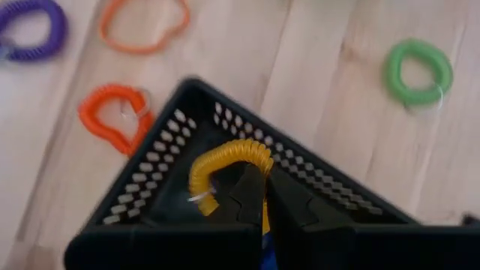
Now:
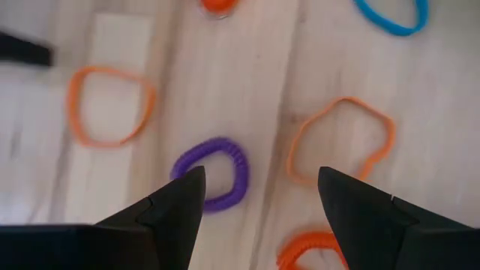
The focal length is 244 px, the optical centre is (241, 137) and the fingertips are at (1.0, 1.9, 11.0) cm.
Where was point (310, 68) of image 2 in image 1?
out of view
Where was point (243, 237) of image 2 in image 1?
[55, 90]
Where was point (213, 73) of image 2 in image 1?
out of view
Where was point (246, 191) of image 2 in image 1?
[61, 47]
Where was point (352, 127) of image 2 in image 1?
[162, 7]
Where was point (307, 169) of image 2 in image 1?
[119, 36]
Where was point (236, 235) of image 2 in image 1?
[49, 88]
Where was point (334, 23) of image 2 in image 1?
out of view
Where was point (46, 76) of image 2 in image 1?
out of view
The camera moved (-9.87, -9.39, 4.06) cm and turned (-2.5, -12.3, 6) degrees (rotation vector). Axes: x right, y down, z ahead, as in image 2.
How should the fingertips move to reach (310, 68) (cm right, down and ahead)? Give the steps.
In image 1: out of view, so can't triangulate
Depth: about 14.7 cm
Right of the camera = (x - centre x) * depth / focal length = (310 - 241) * 14.7 / 244 = 4.2 cm
Down from the camera = (y - centre y) * depth / focal length = (68 - 137) * 14.7 / 244 = -4.2 cm
Offset = (right, down, depth) - fingertips = (4.2, -4.2, 14.7) - (1.0, 1.9, 11.0) = (3.2, -6.1, 3.7) cm
Would the fingertips close on that exact spot? no
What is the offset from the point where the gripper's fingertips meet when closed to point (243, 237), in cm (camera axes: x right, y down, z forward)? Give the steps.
In image 1: (55, 90)
Lens distortion: small
With the camera's turn undone = (55, 90) rotated by (2.5, 12.3, -6) degrees = (122, 100)
Parallax in y = 100 - 237 = -137 px
Pixels from centre = 100 - 137 = -37 px
Depth = (focal length * move down - pixels from centre * move ahead) / parallax = (244 * (-9.39) - (-37) * 4.06) / (-137) = (-2291.16 - (-150.22)) / (-137) = -2140.94 / (-137) = 15.6 cm
Right of the camera = (x - centre x) * depth / focal length = (243 - 241) * 15.6 / 244 = 0.1 cm
Down from the camera = (y - centre y) * depth / focal length = (237 - 137) * 15.6 / 244 = 6.4 cm
Offset = (right, down, depth) - fingertips = (0.1, 6.4, 15.6) - (1.0, 1.9, 11.0) = (-0.9, 4.5, 4.6) cm
Would the fingertips close on that exact spot? no
